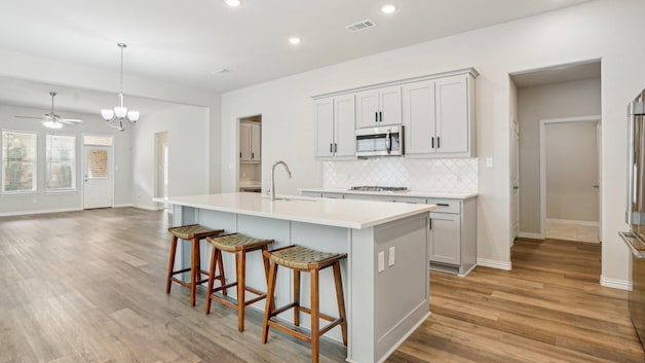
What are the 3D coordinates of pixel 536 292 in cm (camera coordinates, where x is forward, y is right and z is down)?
(322, 203, 105)

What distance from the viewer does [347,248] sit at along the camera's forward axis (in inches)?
88.0

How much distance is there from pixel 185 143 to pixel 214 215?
19.0 feet

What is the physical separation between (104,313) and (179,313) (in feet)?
2.04

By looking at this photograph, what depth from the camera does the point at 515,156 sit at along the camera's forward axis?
18.3 feet

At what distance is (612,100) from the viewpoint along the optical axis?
3350 mm

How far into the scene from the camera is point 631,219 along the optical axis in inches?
84.8

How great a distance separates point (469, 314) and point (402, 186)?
2.23 meters

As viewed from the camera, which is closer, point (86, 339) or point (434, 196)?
point (86, 339)

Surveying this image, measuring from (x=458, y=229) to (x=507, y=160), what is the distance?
3.39ft

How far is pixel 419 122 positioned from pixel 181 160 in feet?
21.3

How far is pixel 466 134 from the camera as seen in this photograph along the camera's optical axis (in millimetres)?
3898

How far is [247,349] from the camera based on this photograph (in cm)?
221

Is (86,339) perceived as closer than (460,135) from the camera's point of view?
Yes

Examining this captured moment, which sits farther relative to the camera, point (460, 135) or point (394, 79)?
point (394, 79)

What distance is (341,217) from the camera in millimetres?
2070

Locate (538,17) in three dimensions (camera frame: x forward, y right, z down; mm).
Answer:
(3738, 2369, -1790)

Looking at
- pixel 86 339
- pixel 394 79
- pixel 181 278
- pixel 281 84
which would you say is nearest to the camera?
pixel 86 339

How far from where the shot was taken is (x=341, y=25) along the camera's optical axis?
13.1 ft

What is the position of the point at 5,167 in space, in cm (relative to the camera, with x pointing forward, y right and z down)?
(844, -793, -36)

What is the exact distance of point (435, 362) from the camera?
2.07 meters

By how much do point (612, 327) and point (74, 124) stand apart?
11735 millimetres

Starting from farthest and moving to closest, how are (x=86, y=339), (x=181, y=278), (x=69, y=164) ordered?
(x=69, y=164)
(x=181, y=278)
(x=86, y=339)
